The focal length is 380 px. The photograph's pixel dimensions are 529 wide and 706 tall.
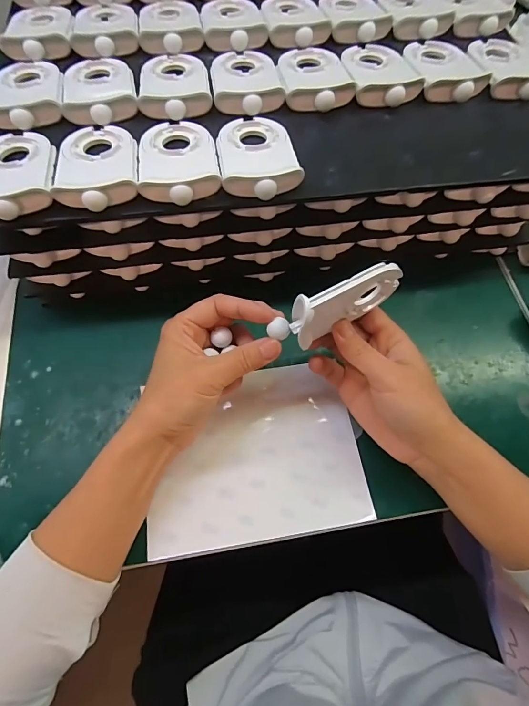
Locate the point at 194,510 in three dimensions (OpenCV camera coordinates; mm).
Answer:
(-54, 121, 291)

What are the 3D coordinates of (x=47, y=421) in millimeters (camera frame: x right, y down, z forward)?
(-184, 58, 320)

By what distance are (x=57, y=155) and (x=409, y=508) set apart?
0.380 metres

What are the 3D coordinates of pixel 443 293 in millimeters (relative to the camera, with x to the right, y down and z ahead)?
(180, -60, 379)

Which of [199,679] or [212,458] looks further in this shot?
[199,679]

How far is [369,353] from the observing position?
268mm

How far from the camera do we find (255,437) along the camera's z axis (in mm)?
314

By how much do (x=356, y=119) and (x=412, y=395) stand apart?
0.236m

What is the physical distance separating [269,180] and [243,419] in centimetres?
18.9

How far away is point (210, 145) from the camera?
0.956 feet

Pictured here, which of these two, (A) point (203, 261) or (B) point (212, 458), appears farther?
(A) point (203, 261)

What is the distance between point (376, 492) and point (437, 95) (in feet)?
1.110

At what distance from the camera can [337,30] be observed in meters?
0.355

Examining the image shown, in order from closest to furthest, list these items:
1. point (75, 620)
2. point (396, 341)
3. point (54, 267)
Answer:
1. point (75, 620)
2. point (396, 341)
3. point (54, 267)

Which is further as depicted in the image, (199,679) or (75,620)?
(199,679)

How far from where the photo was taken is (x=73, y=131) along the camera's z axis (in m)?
0.301

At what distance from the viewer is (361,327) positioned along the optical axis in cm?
29.9

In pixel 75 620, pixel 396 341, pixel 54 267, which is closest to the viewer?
pixel 75 620

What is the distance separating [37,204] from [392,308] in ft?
1.009

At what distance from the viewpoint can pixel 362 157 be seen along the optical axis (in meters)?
0.299

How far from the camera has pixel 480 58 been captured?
0.345 metres

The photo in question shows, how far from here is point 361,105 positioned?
32.2 cm

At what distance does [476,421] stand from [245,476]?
20.5 centimetres
